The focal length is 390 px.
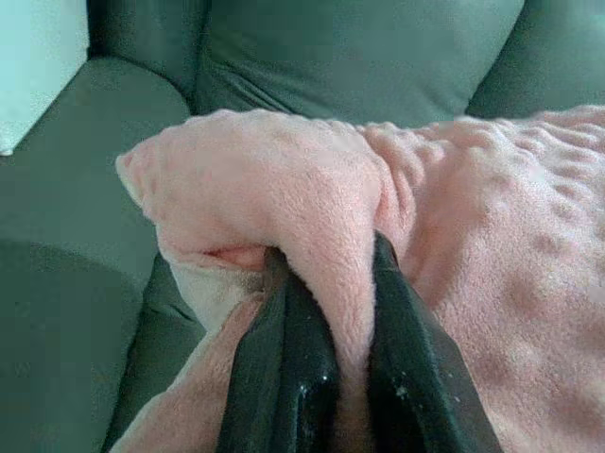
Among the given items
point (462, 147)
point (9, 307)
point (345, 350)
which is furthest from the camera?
point (9, 307)

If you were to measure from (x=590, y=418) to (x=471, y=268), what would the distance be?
0.036 meters

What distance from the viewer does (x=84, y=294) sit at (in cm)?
36.2

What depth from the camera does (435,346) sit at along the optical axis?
60 mm

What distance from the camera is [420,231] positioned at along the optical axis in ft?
0.366

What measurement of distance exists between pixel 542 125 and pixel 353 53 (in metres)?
0.481

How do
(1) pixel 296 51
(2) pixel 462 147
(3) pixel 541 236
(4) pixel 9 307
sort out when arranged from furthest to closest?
(1) pixel 296 51 > (4) pixel 9 307 > (2) pixel 462 147 > (3) pixel 541 236

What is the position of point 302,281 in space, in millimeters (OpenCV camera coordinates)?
(-1, 10, 71)

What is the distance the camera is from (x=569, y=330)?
8.6cm

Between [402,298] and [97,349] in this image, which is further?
[97,349]

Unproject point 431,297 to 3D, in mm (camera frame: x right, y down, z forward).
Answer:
(30, 17, 92)

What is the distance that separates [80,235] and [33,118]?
18.0 cm

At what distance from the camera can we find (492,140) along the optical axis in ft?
0.470

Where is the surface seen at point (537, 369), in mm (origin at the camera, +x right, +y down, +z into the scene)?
(49, 30, 81)

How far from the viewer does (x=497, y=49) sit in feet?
2.278

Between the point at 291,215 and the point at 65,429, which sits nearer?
the point at 291,215

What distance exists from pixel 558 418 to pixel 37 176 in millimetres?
452

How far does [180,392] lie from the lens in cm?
8.0

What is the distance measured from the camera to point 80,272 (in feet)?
1.191

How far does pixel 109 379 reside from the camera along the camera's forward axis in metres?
0.370

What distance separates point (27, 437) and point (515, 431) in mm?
350

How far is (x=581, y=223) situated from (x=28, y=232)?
400 mm

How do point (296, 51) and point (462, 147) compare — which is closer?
point (462, 147)
